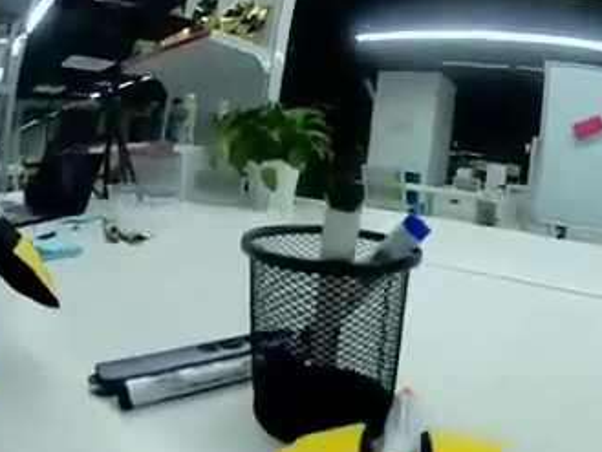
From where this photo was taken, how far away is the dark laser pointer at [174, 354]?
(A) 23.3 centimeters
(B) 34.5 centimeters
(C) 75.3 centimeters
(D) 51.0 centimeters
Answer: (A)
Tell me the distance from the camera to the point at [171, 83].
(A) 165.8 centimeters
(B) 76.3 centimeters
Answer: (A)
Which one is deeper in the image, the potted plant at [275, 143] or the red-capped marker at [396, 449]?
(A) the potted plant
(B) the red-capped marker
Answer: (A)
